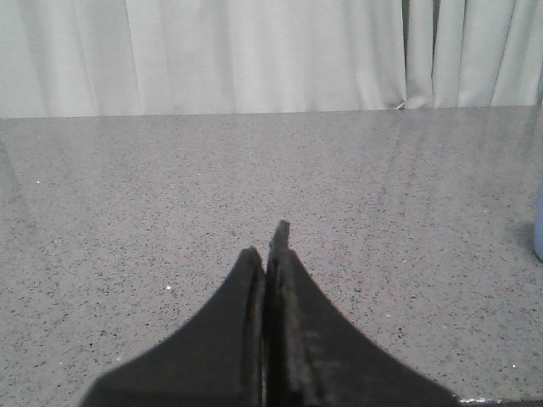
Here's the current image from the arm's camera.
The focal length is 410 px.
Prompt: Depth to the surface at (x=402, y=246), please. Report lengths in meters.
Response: Approximately 0.434 m.

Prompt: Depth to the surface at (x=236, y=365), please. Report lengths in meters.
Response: Approximately 0.063 m.

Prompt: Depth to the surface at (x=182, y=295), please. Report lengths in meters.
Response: Approximately 0.374 m.

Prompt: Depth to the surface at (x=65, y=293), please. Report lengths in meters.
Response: Approximately 0.378 m.

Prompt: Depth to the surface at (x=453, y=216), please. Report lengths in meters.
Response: Approximately 0.482 m.

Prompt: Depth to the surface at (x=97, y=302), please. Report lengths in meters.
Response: Approximately 0.368 m.

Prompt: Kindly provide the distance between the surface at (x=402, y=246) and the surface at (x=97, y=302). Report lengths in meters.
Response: Approximately 0.299 m.

